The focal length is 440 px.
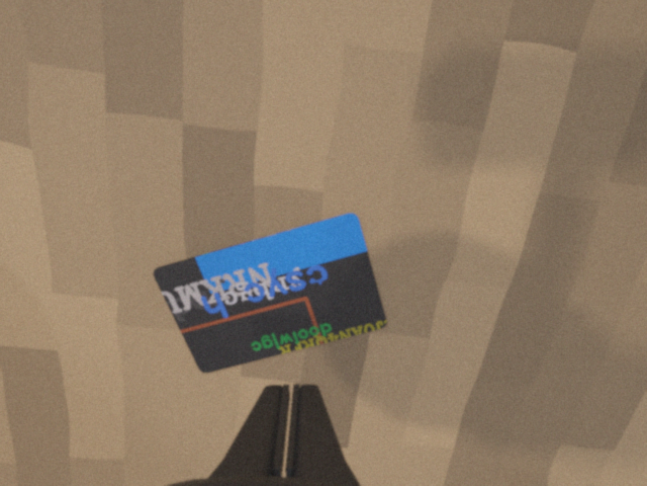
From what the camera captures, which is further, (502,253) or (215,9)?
(502,253)

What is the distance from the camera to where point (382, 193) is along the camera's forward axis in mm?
168

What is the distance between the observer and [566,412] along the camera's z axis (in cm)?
20.9

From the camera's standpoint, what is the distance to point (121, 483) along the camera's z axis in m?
0.222

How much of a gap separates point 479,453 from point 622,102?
0.168 metres

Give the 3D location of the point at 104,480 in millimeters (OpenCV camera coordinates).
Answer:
(-110, 119, 221)

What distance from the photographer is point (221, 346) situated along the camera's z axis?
0.628 ft

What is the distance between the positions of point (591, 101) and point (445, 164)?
5.5cm

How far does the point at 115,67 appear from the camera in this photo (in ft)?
0.493

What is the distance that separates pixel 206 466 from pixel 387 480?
9.1 cm

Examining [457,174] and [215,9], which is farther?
[457,174]

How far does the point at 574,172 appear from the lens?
0.166 metres

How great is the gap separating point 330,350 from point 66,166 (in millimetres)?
128

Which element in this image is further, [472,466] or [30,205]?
[472,466]

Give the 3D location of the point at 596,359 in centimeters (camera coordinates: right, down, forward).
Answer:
(12.3, 5.2, 19.8)

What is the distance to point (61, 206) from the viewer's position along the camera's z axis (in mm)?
168

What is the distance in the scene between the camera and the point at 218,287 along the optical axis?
18.1cm
